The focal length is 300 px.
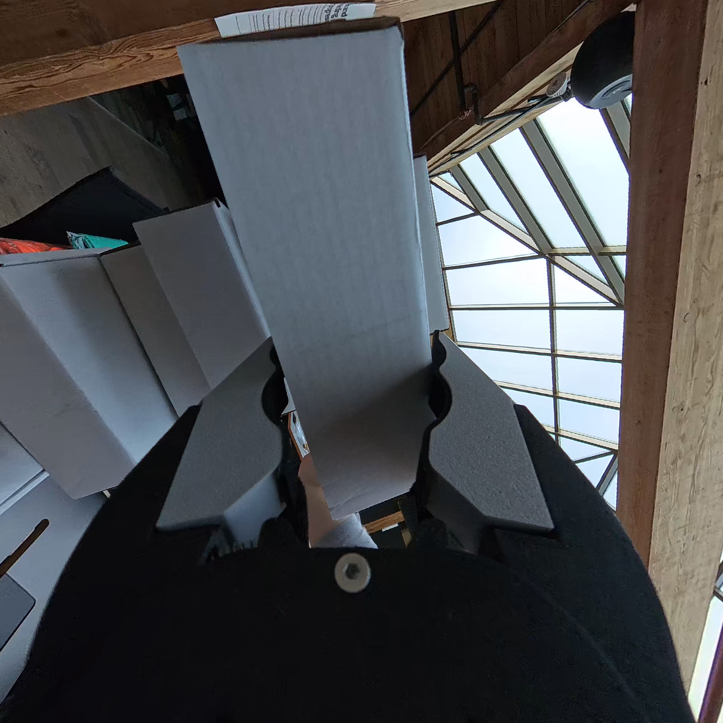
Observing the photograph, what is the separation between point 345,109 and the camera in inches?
2.89

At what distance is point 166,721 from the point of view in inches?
1.46

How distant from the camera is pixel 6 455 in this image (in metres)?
0.226

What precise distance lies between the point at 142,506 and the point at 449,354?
0.099 m

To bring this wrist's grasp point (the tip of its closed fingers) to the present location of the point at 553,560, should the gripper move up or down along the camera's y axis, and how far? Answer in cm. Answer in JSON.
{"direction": "down", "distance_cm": 5.0}

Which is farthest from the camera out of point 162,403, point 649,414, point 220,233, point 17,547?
point 649,414

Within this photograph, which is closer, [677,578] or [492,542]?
[492,542]

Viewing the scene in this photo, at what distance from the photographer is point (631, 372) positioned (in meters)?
1.545

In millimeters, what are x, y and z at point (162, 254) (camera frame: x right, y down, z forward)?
(-125, -67, 190)

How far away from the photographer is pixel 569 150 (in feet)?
10.577

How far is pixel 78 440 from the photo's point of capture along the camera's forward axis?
0.633 feet

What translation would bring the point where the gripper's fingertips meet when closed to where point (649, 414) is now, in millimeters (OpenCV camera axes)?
(1457, 280, 1382)

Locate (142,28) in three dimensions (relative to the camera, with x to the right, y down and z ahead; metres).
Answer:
(-0.525, -0.801, 0.729)

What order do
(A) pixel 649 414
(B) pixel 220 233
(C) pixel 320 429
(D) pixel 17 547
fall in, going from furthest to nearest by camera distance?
(A) pixel 649 414, (D) pixel 17 547, (B) pixel 220 233, (C) pixel 320 429

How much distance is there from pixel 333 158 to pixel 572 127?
14.010ft

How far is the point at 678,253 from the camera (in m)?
1.199

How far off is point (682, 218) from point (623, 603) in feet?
5.621

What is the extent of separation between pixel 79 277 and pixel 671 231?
178.7 cm

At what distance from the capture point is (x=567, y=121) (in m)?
3.005

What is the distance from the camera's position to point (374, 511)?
10.136 ft

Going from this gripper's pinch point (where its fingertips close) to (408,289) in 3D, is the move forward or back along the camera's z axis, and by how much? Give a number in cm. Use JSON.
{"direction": "back", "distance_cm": 5.7}

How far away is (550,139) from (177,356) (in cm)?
445.2

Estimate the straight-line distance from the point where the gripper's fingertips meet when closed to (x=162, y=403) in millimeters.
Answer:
197

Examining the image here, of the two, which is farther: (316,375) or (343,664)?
(316,375)

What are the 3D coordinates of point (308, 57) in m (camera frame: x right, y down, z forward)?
(-0.012, -0.069, 0.068)

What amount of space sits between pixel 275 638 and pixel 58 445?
23.3 centimetres

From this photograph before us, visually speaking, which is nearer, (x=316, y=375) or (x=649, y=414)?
(x=316, y=375)
